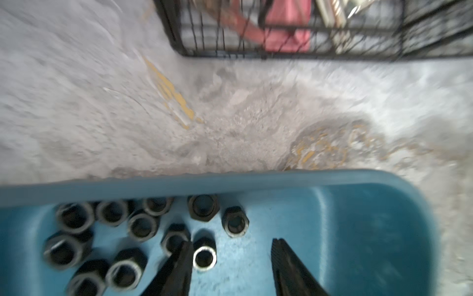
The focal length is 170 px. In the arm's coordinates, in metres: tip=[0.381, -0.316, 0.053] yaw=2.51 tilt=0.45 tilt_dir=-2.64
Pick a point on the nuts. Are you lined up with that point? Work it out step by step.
Nuts: at (203, 257)
Spot straight below the gripper: (226, 226)
Offset right in the image ≈ -0.016 m
Offset up in the image ≈ -0.022 m
Image right, in the arm's axes = (cos(yaw), sin(yaw)) = (cos(2.51), sin(2.51)) = (-0.807, 0.590)
Image up, in the arm's axes = (-sin(yaw), cos(yaw)) = (-0.590, -0.807)
Move = offset right × image right + offset up × image up = -0.016 × (-0.807, 0.590) + (-0.022) × (-0.590, -0.807) = (0.026, 0.008) m
Goal = tip + move = (0.381, -0.316) + (0.026, 0.008) = (0.407, -0.308) m
Distance to move = √(0.026² + 0.008²) = 0.027 m
Lined up (within 0.02 m)? 0.027 ≥ 0.02, so no
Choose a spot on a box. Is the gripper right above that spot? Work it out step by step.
Box: at (358, 230)
Spot straight below the gripper: (226, 226)
Offset right in the image ≈ 0.084 m
Offset up in the image ≈ 0.000 m
Image right, in the arm's axes = (cos(yaw), sin(yaw)) = (cos(2.51), sin(2.51)) = (-0.807, 0.590)
Image up, in the arm's axes = (-sin(yaw), cos(yaw)) = (-0.590, -0.807)
Move = offset right × image right + offset up × image up = 0.084 × (-0.807, 0.590) + 0.000 × (-0.590, -0.807) = (-0.068, 0.050) m
Goal = tip + move = (0.381, -0.316) + (-0.068, 0.050) = (0.313, -0.266) m
Distance to move = √((-0.068)² + 0.050²) = 0.084 m
Lined up (within 0.02 m)? 0.084 ≥ 0.02, so no
